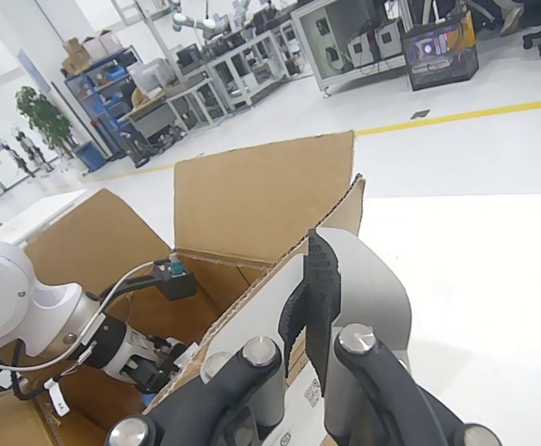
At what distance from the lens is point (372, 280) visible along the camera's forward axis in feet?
0.321

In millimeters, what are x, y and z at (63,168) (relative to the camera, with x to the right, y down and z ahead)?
(-3372, -855, 6204)

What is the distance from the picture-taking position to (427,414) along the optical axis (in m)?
0.064

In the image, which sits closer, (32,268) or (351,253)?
(351,253)

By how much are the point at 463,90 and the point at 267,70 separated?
3.490m

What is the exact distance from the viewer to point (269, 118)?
430.9 cm

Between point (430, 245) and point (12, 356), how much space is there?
520 millimetres

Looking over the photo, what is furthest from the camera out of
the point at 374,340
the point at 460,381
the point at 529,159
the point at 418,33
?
the point at 418,33

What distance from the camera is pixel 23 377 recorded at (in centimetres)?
35.7

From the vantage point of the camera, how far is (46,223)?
204.6cm

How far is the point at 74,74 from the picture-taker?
210.59 inches

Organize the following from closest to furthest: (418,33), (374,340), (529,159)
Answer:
(374,340) → (529,159) → (418,33)

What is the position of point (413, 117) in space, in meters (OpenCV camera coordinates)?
(0.988, -0.747, 2.489)

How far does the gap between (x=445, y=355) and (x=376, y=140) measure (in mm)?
2298

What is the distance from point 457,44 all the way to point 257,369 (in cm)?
308.6

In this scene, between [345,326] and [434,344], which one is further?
[434,344]

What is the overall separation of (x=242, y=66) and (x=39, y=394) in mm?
5487

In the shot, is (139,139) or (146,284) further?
(139,139)

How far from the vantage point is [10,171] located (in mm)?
5858

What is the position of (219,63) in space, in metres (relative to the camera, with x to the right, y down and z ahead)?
(-0.722, -2.159, 5.140)

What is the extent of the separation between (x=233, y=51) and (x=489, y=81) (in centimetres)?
363.2

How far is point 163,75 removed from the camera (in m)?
5.565

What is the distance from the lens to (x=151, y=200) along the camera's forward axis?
3.747 metres
